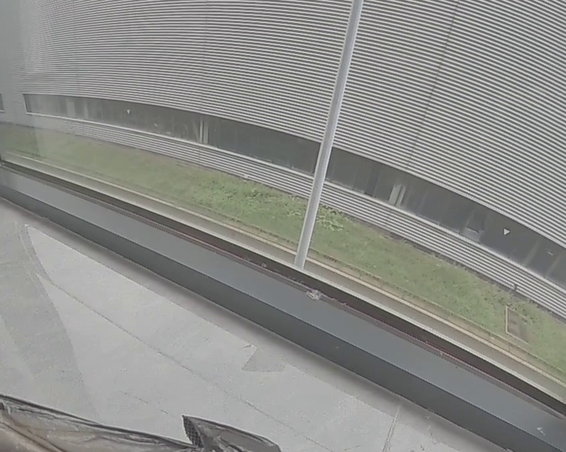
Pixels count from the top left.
[INFO] camera-to-pixel 436,190 distance: 40.4 cm.
[INFO] measured distance pixel 3,325 to pixel 447,150: 64.2 cm.
[INFO] pixel 230,104 depth from viewpoint: 48.2 cm.
[INFO] pixel 235,221 vs pixel 413,225 nearer: Pixel 413,225.
[INFO] 3D dist pixel 235,221 to pixel 413,225: 27.1 cm.
[INFO] range pixel 436,190 to pixel 509,161: 9.0 cm.
